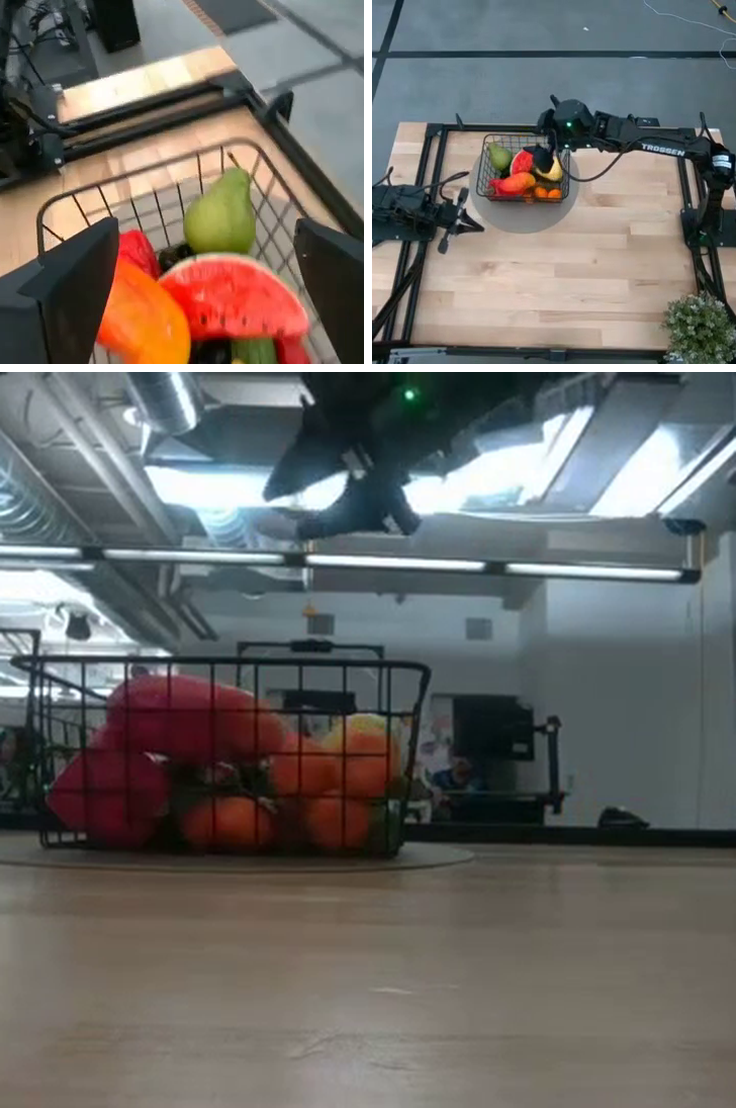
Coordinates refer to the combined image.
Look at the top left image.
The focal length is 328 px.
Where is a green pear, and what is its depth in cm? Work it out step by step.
Position in the image: (221, 210)
Opposite edges: (186, 210), (253, 210)
Size in the image = 253 - 186 = 67 px
Actual size ~ 6.6 cm
Depth = focal length * actual size / size in the image = 328 * 6.6 / 67 = 32.3 cm
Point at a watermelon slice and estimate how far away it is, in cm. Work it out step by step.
Position in the image: (241, 297)
Opposite edges: (171, 294), (301, 302)
Size in the image = sqrt((301 - 171)**2 + (302 - 294)**2) = 130 px
Actual size ~ 10.2 cm
Depth = focal length * actual size / size in the image = 328 * 10.2 / 130 = 25.7 cm
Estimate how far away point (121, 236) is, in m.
0.327
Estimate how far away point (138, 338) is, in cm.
23.3
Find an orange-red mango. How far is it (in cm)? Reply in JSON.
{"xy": [140, 313], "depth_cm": 24.0}
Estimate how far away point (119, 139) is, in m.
0.514
